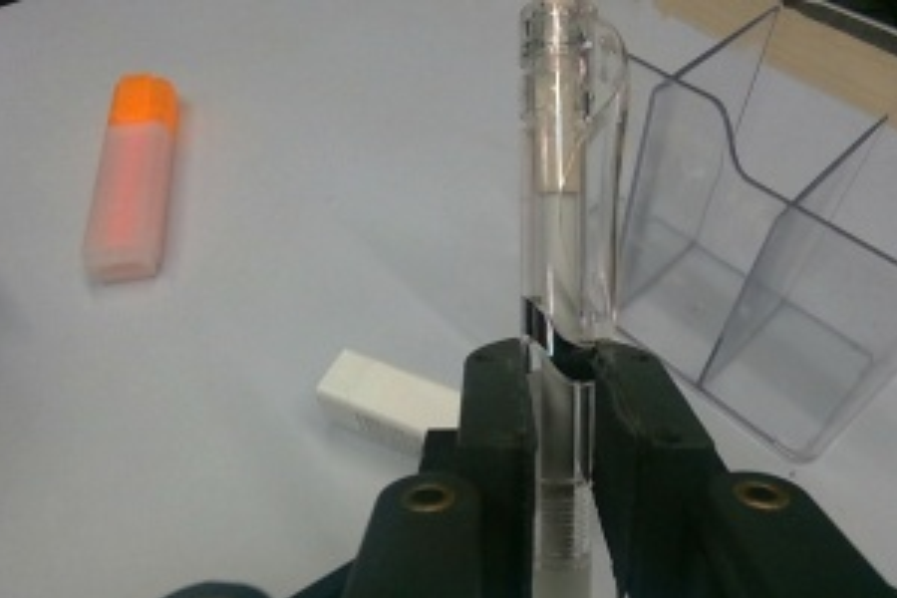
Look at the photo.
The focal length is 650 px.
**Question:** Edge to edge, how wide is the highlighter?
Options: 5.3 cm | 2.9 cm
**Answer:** 2.9 cm

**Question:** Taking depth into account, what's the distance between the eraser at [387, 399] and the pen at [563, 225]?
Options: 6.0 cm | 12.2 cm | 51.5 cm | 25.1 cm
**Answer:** 12.2 cm

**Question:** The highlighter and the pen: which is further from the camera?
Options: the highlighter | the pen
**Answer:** the highlighter

